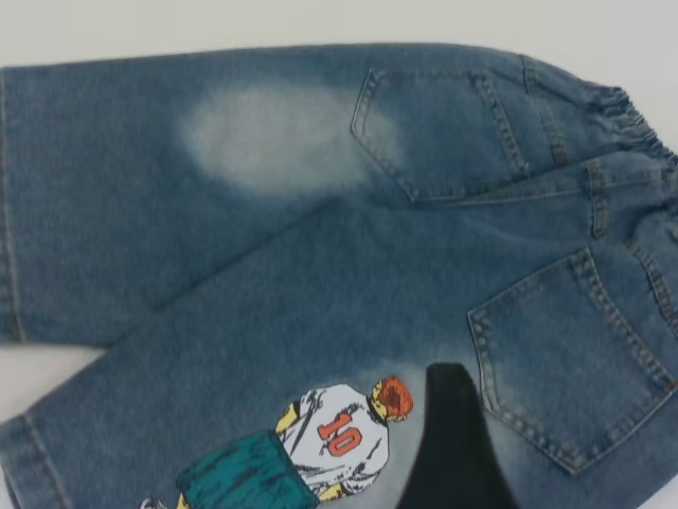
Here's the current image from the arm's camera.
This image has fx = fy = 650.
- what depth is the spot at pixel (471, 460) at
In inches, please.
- Somewhere near 3.6 inches.
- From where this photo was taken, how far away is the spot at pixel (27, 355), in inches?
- Looks like 11.7 inches.
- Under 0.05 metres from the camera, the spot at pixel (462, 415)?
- No.
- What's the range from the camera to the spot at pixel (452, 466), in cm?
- Roughly 8.9 centimetres.
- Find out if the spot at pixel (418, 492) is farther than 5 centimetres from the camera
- Yes.
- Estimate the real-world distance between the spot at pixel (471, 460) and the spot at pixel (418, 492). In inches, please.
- I'd say 0.4 inches.
